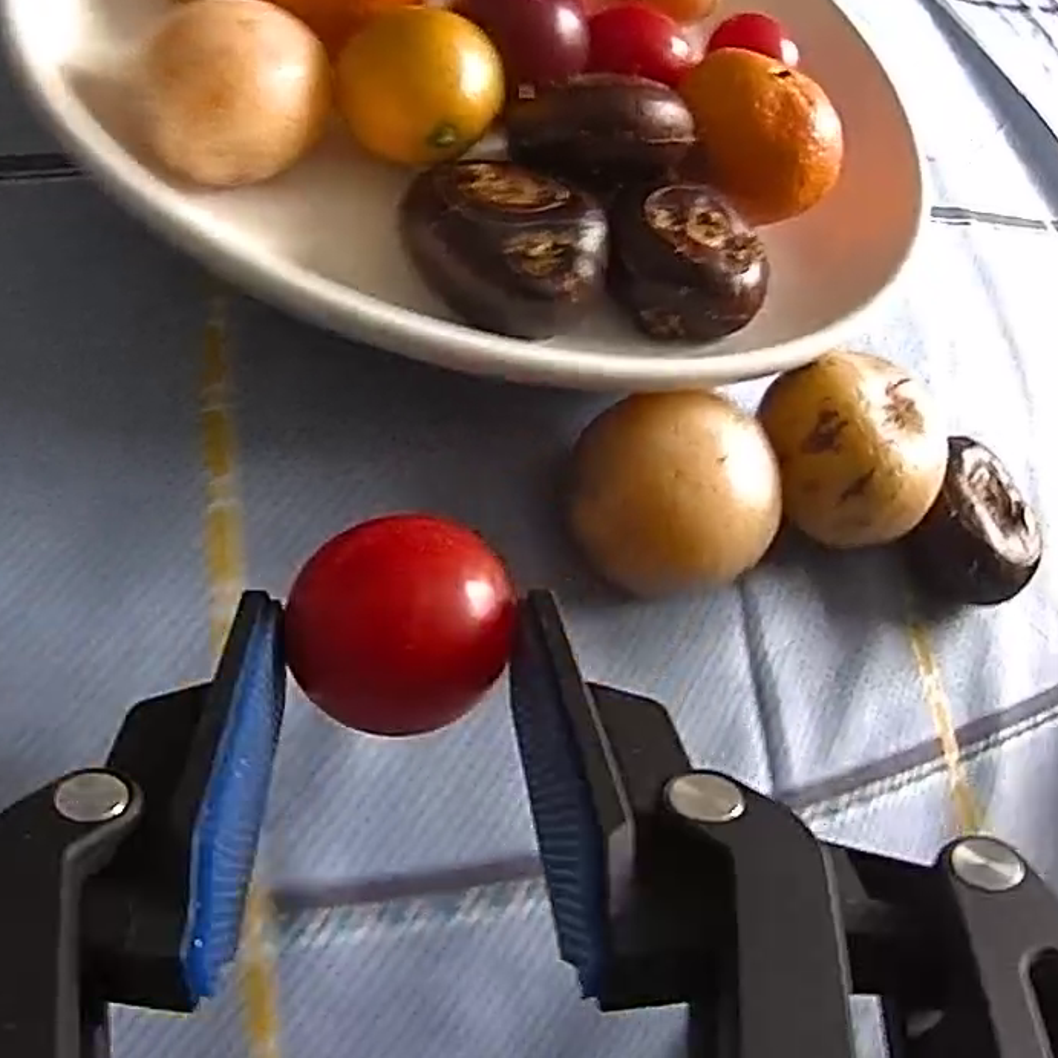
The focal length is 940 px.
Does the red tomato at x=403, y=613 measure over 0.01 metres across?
Yes.
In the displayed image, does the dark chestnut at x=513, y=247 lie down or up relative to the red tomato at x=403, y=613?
Up.
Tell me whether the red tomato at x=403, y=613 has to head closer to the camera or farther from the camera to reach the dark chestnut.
Farther.
